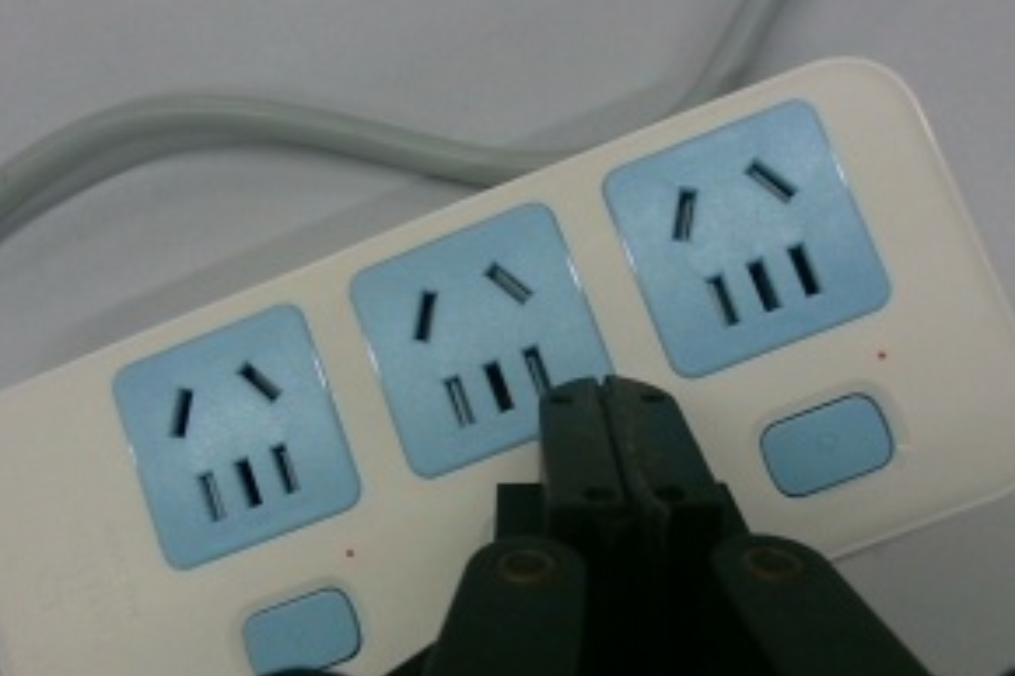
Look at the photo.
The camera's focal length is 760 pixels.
Input: If this image had been mistakenly mirrored left-to-right, on which side of the power strip at (222, 485) would the blue button at (824, 446) appear, right or left?
Output: left
Input: Pushing it toward the image centre, which direction does the blue button at (824, 446) go: left or right?
Output: left
Input: If the power strip at (222, 485) had to be moved to sit on the centre marker, should it go left or right?
Output: right
